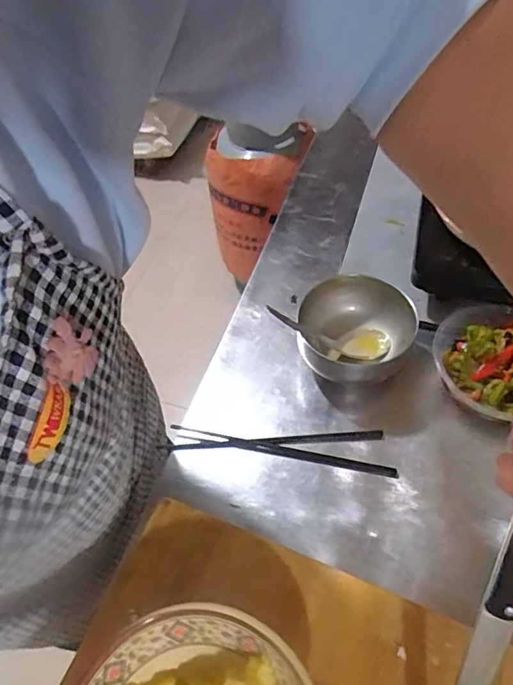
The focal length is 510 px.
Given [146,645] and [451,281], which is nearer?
[146,645]

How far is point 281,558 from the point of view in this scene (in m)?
0.44

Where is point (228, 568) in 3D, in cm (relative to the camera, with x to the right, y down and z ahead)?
(-2.5, 19.7, 44.1)

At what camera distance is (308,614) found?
418 millimetres

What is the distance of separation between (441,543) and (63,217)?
417 millimetres

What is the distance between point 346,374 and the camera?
53.1 cm

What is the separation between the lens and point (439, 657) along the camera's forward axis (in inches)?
15.32

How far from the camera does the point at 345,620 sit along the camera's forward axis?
0.41 m

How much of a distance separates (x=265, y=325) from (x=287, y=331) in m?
0.03

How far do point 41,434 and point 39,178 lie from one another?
0.12 metres

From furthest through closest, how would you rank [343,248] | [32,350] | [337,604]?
[343,248] > [337,604] > [32,350]

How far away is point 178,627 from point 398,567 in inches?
8.05

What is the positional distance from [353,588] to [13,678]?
3.239 feet

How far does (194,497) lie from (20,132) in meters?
0.38

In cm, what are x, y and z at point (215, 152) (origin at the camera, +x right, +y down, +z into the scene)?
(-10.8, -50.2, 133.9)

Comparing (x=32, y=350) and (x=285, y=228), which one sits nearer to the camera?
(x=32, y=350)

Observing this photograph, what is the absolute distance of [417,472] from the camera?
1.632 feet

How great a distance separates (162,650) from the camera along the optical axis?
370 mm

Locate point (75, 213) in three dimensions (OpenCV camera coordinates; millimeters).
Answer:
(-92, -65, 257)

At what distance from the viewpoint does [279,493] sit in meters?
0.50

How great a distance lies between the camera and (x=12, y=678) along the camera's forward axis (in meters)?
1.05

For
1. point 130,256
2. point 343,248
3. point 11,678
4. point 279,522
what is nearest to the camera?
point 130,256
